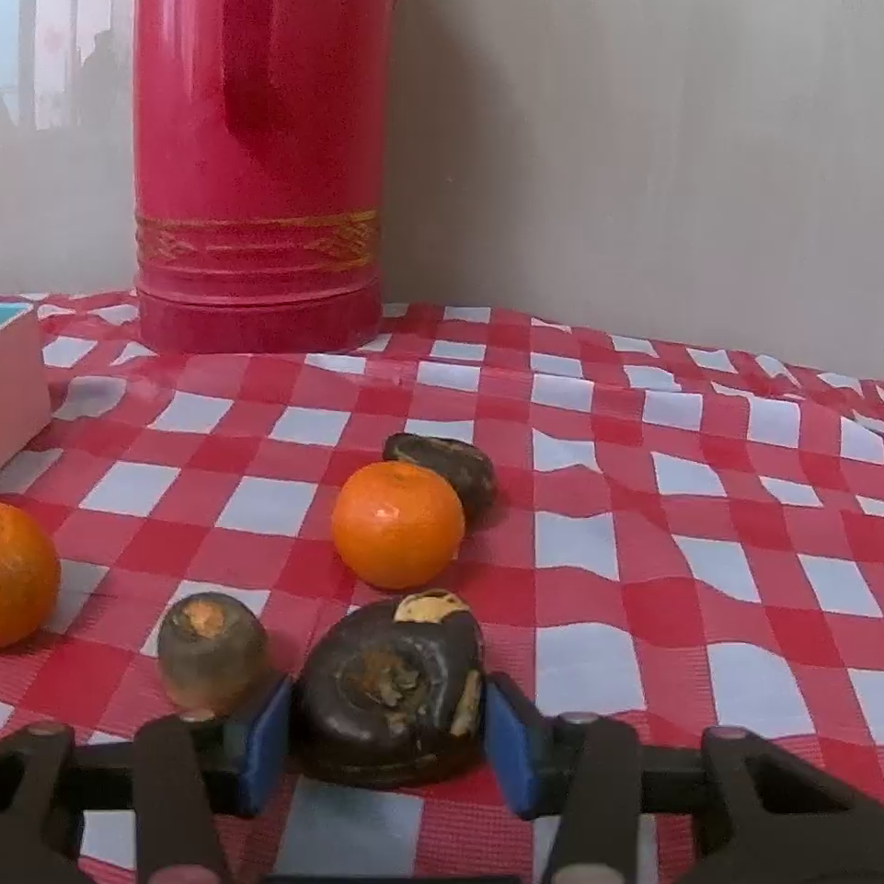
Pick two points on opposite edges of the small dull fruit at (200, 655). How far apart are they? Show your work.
True size ≈ 2.8 cm
Edge pixels: (158, 663), (268, 643)
Size in the image = √((268 - 158)² + (663 - 643)²) = 112 px
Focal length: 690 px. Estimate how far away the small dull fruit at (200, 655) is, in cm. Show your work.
Depth = focal length · true size / size in the image = 690 · 2.8 / 112 = 17.2 cm
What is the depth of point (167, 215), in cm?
31.9
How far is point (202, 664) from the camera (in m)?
0.157
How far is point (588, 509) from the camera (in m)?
0.252
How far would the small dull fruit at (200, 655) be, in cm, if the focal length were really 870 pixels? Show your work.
Depth = focal length · true size / size in the image = 870 · 2.8 / 112 = 21.8 cm
